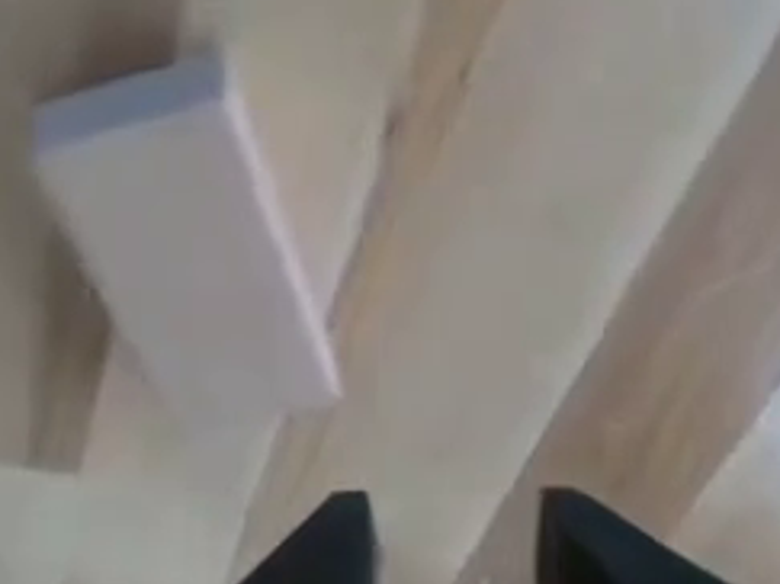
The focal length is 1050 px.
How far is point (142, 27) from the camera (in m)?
0.157
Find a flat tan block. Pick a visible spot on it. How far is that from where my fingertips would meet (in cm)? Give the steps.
Where the fingertips would meet: at (469, 532), depth ≈ 10.9 cm
Flat tan block: at (187, 226), depth ≈ 18.0 cm
Ahead = object depth − fingertip depth = 18.0 − 10.9 = 7.1 cm
Right of the fingertips ≈ -4.2 cm
Down from the fingertips ≈ -4.1 cm
Straight-line distance = √(ahead² + right² + down²) = √(7.1² + (-4.2)² + (-4.1)²) = 9.2 cm
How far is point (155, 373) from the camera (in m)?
0.203
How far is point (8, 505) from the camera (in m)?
0.227
